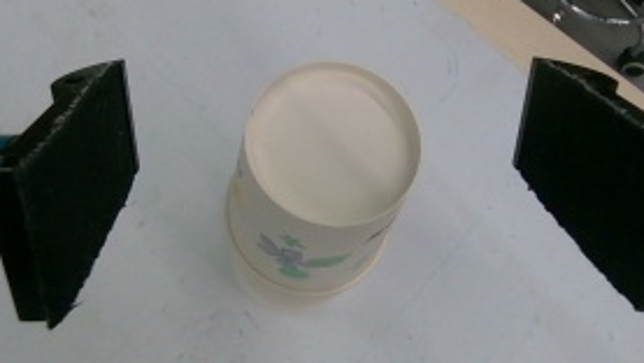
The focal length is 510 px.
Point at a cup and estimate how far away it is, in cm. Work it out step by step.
Pixel: (328, 157)
Endpoints: (242, 143), (396, 214)
Span in the image = √((396 − 242)² + (214 − 143)²) = 170 px
Actual span ≈ 4.7 cm
Distance from the camera = focal length × actual span / span in the image = 510 × 4.7 / 170 = 14.1 cm
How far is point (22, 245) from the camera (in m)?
0.072
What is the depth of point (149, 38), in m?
0.373
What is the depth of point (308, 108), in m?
0.151
